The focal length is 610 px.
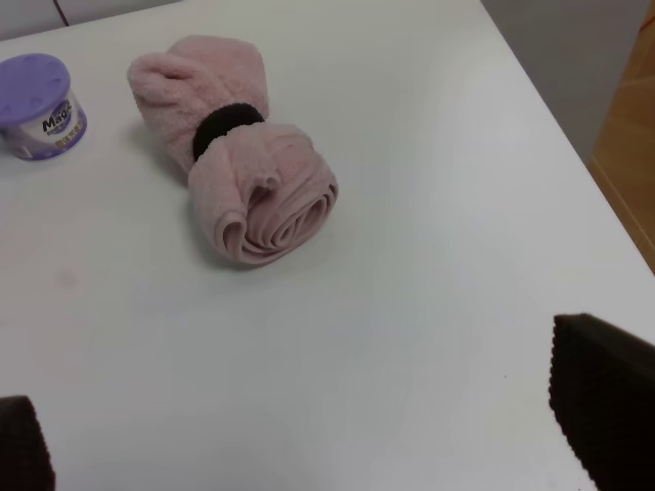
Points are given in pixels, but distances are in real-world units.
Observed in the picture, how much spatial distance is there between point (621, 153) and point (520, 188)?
2.579 ft

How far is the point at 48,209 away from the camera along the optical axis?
1.544 feet

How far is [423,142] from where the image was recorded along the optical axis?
0.479 metres

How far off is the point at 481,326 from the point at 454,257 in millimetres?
54

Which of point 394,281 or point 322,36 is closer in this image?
point 394,281

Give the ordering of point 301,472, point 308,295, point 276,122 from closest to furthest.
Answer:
1. point 301,472
2. point 308,295
3. point 276,122

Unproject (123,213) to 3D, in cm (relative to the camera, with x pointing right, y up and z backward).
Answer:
(-15.1, 2.7, -46.2)

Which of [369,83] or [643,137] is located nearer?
[369,83]

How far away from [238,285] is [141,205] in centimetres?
11.1

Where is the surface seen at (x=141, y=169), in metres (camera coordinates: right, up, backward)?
(-0.144, 0.063, -0.488)

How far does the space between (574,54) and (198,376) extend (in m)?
0.690

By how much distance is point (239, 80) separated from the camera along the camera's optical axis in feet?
1.414

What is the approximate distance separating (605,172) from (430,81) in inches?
27.55

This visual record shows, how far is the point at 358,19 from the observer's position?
581 mm

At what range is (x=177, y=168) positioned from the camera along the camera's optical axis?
1.592 ft

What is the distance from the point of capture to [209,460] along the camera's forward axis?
1.139 ft

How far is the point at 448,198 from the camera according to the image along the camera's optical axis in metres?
0.444

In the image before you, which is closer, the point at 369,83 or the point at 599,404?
the point at 599,404

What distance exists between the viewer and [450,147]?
474mm

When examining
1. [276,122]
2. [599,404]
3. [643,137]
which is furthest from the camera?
[643,137]

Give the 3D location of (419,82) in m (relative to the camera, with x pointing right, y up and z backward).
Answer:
(0.079, 0.141, -0.521)

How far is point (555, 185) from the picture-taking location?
44.2 cm

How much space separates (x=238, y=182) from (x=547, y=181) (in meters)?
0.223
